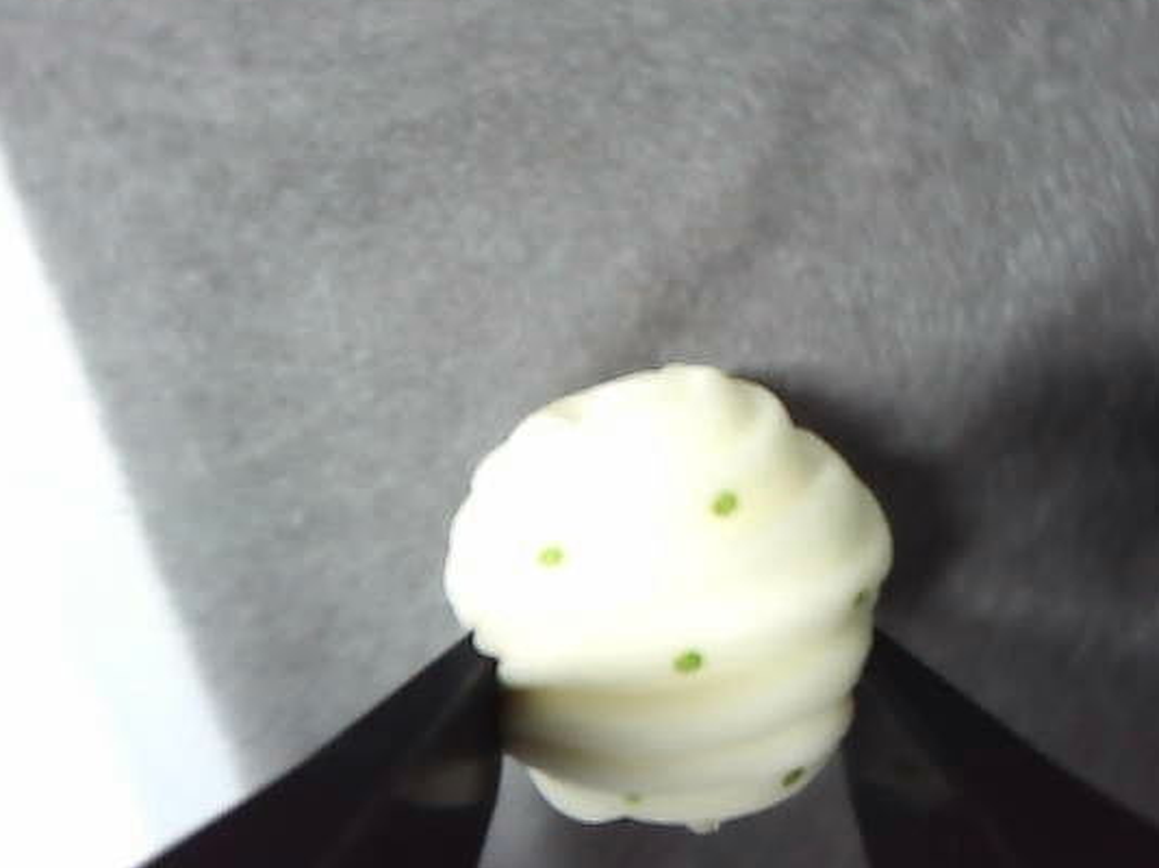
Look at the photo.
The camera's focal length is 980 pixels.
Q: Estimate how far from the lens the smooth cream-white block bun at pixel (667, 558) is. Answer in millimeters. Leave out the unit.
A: 96
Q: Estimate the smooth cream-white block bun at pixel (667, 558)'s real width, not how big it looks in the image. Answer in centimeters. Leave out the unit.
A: 4.4
